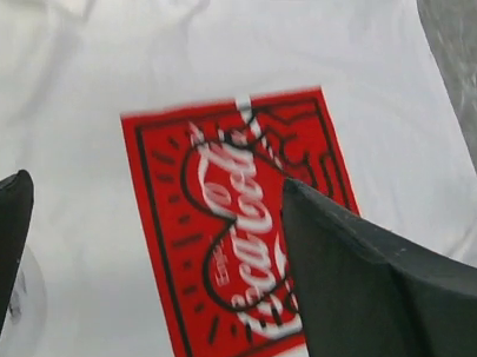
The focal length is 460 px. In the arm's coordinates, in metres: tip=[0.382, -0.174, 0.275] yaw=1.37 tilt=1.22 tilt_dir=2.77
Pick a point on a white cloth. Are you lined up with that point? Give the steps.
White cloth: at (98, 38)
Spot straight below the gripper: (36, 239)
Gap right in the image ~ 0.040 m
Gap up in the image ~ 0.194 m
Image right, in the arm's axes = (cos(yaw), sin(yaw)) = (cos(1.37), sin(1.37)) = (0.199, 0.980)
Image up, in the arm's axes = (-sin(yaw), cos(yaw)) = (-0.980, 0.199)
Move = gap right * image right + gap up * image up = 0.040 * (0.199, 0.980) + 0.194 * (-0.980, 0.199) = (-0.182, 0.078) m
New position = tip + move = (0.382, -0.174) + (-0.182, 0.078) = (0.200, -0.096) m
Length of the move = sqrt((-0.182)**2 + 0.078**2) = 0.198 m
Lined up (within 0.02 m)? 0.198 >= 0.02, so no
